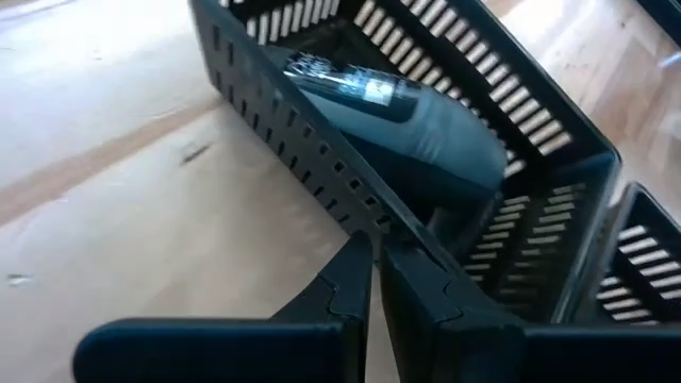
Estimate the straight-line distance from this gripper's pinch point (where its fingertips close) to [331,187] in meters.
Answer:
0.029

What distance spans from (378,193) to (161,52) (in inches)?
4.41

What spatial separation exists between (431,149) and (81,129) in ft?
0.411

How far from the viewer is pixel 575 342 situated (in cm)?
3.4

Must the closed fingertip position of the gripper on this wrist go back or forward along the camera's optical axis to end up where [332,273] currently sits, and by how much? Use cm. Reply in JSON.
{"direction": "back", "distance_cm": 3.2}

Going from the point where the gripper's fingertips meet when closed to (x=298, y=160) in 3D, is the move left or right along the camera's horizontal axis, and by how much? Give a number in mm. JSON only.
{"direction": "left", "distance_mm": 26}

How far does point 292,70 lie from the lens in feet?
0.418

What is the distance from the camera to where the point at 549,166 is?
165 mm

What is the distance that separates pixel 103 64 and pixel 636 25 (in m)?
0.504

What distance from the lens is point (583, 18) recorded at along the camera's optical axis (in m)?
0.328

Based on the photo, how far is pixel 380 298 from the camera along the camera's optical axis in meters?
0.140

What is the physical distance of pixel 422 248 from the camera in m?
0.094

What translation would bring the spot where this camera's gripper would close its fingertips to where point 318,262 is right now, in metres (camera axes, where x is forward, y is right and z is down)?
(0.026, -0.020, 0.007)

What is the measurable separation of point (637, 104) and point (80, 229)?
0.409 m

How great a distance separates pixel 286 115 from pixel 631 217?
157mm

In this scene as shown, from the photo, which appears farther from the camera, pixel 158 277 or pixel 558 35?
pixel 558 35

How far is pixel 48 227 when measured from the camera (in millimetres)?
106

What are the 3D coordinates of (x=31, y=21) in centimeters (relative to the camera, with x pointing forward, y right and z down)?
(12.6, -11.5, -6.4)

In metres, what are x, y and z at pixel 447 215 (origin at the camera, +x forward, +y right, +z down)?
(0.148, 0.045, 0.009)

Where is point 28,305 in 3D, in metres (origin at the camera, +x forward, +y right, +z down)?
(0.098, -0.090, 0.032)

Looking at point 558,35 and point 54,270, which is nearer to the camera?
point 54,270

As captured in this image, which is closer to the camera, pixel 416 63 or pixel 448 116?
pixel 448 116

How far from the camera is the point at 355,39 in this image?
182 mm

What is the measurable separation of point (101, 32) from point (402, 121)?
124 mm

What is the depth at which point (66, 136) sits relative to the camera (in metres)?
0.118

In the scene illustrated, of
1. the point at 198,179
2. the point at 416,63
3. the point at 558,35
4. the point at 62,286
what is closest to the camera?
the point at 62,286

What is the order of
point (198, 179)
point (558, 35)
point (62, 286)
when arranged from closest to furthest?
point (62, 286) → point (198, 179) → point (558, 35)
